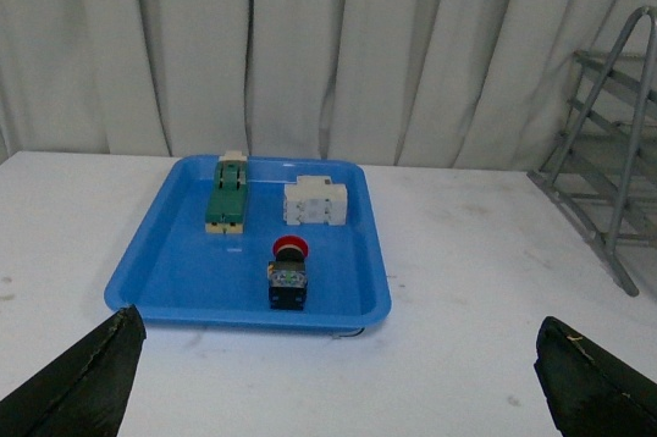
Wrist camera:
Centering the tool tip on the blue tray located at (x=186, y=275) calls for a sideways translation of 11.6 cm to the left.
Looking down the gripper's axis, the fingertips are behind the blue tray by 33.6 cm.
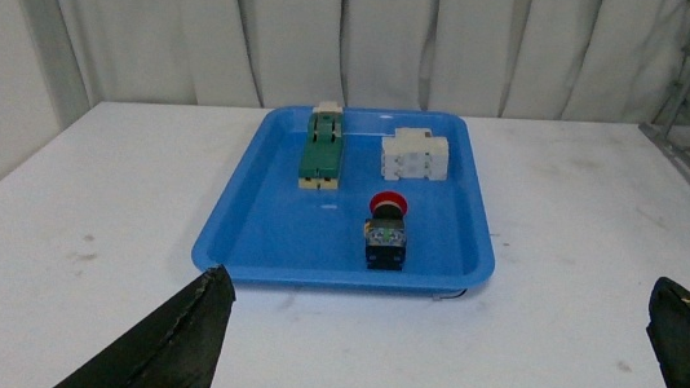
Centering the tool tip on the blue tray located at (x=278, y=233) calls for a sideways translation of 11.6 cm to the left.
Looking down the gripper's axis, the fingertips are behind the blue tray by 33.6 cm.
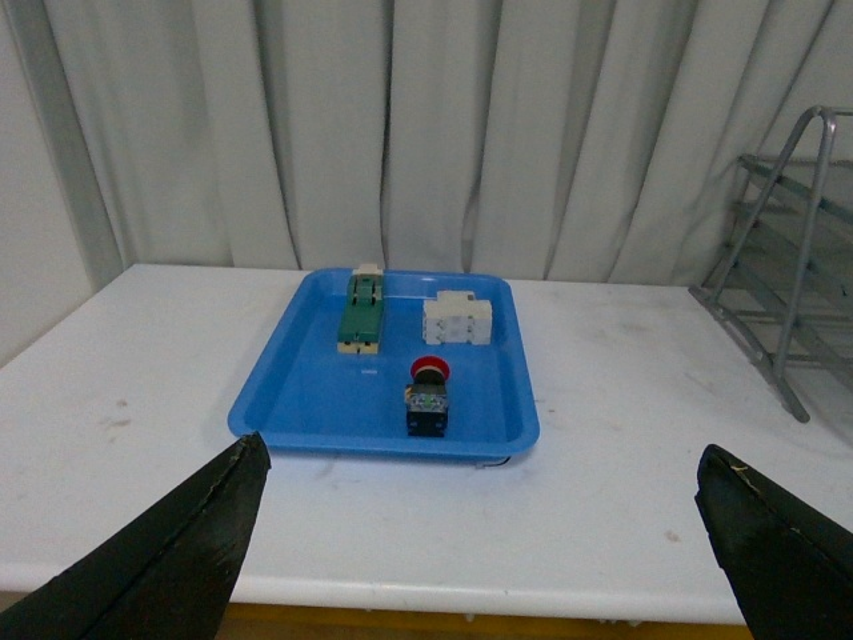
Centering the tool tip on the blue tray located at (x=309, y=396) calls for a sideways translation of 12.2 cm to the left.
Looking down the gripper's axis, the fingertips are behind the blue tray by 34.1 cm.
